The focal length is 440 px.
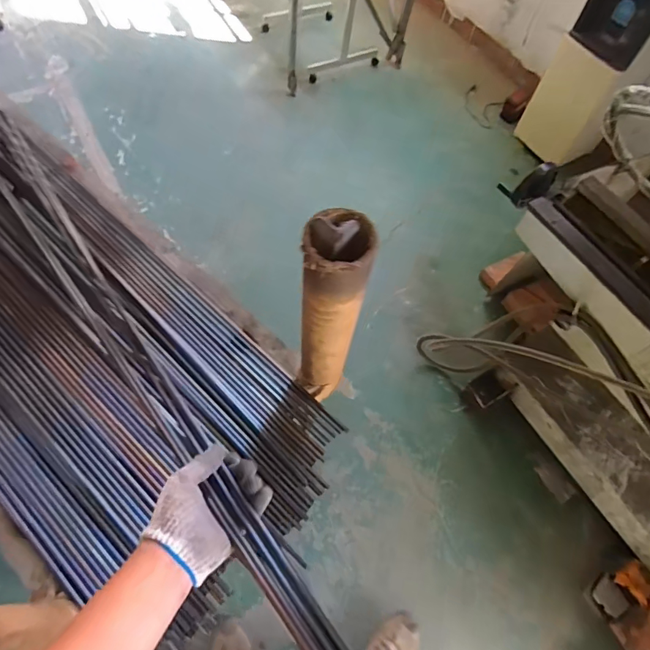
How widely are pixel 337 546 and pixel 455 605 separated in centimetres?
36.2

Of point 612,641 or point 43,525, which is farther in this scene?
point 612,641

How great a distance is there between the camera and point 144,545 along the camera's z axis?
44.7 cm

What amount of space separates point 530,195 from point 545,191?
2.00 inches

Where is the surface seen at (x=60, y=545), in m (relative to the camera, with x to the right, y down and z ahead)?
(-0.453, 0.377, 0.745)

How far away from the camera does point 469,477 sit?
4.847 ft

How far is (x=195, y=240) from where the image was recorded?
1.81 metres

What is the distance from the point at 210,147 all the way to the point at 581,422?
199.3 cm

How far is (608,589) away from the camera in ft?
4.12

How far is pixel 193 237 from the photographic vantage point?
181.7cm

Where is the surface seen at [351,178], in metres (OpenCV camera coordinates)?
(0.136, -0.750, 2.228)

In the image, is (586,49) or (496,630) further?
(586,49)

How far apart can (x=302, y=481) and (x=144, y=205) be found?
1.51 m

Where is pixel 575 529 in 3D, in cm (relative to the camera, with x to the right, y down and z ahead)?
(76.4, 62.2, 132.8)

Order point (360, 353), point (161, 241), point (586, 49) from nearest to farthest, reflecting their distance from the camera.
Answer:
point (161, 241) < point (360, 353) < point (586, 49)

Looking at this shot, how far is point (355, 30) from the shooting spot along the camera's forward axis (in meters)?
2.34

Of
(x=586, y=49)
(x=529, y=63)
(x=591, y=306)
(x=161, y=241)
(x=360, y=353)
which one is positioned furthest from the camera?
(x=529, y=63)

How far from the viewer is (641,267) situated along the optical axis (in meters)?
1.25

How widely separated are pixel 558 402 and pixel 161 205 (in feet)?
5.62

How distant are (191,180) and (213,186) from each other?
0.10 meters

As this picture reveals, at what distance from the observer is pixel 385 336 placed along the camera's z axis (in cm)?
166.5

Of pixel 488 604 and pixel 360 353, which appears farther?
pixel 360 353

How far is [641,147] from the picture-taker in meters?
1.55
